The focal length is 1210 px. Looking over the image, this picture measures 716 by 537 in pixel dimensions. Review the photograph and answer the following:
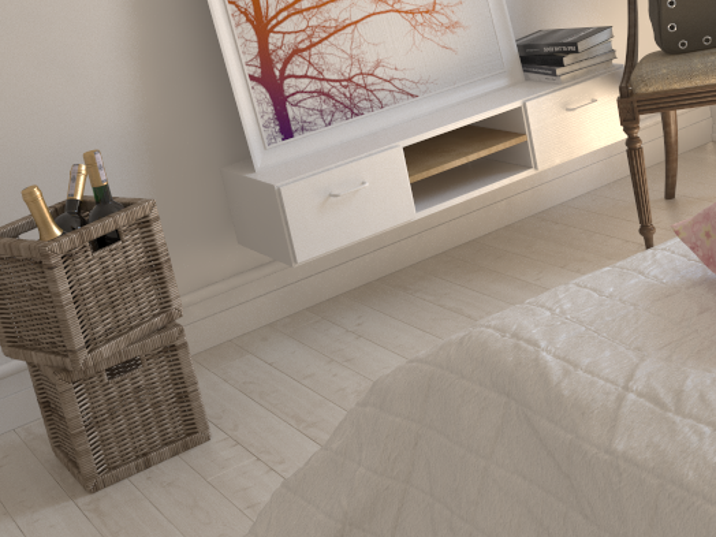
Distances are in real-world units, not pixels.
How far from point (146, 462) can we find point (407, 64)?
1.23m

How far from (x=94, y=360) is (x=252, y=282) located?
772mm

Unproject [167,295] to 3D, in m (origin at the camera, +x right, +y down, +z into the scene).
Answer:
(-0.40, 0.05, 2.66)

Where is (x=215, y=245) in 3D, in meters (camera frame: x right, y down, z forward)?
(-0.37, -0.06, 3.19)

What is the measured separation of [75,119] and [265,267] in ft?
2.09

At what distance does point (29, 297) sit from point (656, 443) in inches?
63.3

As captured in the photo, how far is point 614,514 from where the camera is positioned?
4.25ft

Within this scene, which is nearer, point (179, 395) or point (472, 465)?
point (472, 465)

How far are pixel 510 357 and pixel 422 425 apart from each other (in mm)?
186

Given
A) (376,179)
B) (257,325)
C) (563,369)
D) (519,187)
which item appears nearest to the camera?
(563,369)

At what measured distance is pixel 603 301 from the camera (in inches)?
64.7

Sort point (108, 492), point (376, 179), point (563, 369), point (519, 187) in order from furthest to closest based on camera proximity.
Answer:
point (519, 187) → point (376, 179) → point (108, 492) → point (563, 369)

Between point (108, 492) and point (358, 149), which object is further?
point (358, 149)

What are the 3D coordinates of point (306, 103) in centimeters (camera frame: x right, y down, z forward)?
(-13, -42, 308)

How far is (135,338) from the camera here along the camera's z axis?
260 centimetres

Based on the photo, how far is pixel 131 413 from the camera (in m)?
2.89

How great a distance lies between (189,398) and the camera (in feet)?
8.77

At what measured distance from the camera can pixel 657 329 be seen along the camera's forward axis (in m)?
1.53

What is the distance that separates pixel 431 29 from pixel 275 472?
131cm

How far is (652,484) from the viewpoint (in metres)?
1.25

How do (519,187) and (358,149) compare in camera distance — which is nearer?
(358,149)

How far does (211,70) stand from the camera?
121 inches

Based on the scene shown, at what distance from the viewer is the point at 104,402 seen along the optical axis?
8.52 feet
